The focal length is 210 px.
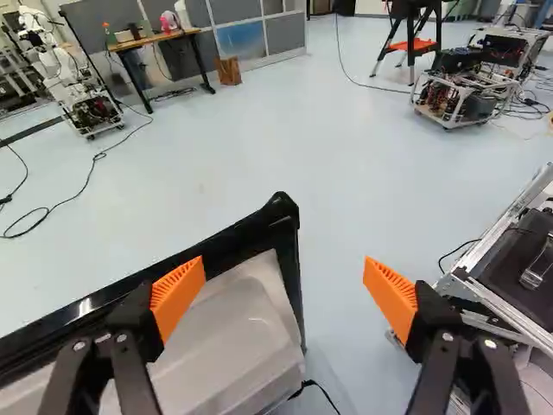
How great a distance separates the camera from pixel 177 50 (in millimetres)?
2875

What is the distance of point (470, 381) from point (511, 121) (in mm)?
2735

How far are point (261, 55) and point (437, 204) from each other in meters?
3.794

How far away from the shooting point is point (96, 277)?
1.127 meters

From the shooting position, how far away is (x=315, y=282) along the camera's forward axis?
3.224ft

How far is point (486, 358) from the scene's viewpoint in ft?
0.298

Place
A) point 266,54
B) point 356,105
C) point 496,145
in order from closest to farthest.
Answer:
point 496,145 < point 356,105 < point 266,54

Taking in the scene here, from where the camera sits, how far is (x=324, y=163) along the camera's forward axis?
1615 mm

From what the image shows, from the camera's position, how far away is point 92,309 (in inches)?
6.11

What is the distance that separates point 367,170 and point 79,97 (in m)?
3.037

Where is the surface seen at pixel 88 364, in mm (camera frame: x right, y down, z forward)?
(-93, 70, 94)

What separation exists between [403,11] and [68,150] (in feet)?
13.707

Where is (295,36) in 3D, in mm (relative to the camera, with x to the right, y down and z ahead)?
(173, -3236, 3667)

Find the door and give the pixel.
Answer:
[228, 347]

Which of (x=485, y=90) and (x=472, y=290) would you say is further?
(x=485, y=90)

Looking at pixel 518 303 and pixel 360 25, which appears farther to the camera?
pixel 360 25

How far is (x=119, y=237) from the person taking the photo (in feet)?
4.351

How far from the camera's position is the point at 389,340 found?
78.7 cm
